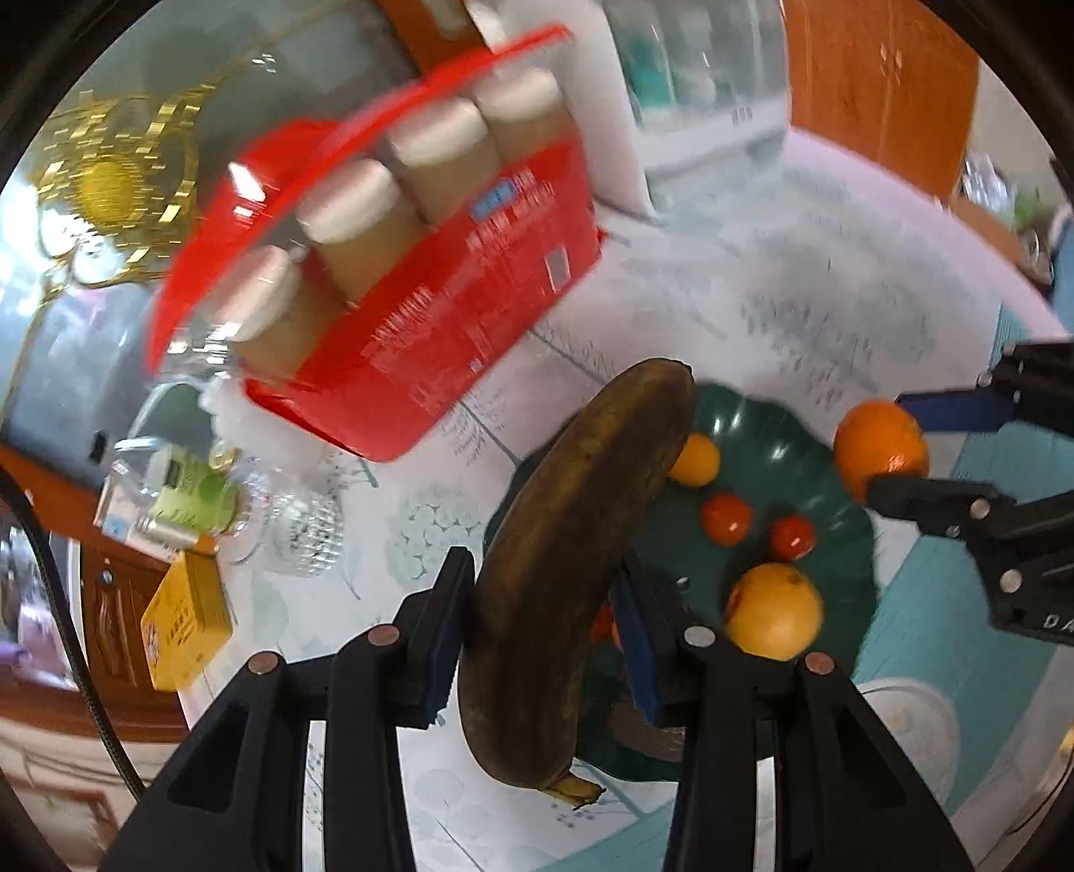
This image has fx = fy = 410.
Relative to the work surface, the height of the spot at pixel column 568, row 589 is 160 millimeters.
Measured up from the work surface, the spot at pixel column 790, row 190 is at 0 millimeters.
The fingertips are 131 millimeters off the work surface.
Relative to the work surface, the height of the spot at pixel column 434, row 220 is 141 millimeters.
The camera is 259 millimeters above the work surface.
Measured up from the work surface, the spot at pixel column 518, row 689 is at 158 millimeters.
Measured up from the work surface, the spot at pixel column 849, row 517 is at 22 millimeters.
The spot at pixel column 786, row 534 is 26 millimeters above the work surface.
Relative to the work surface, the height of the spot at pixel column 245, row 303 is 189 millimeters.
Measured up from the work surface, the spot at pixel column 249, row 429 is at 84 millimeters.
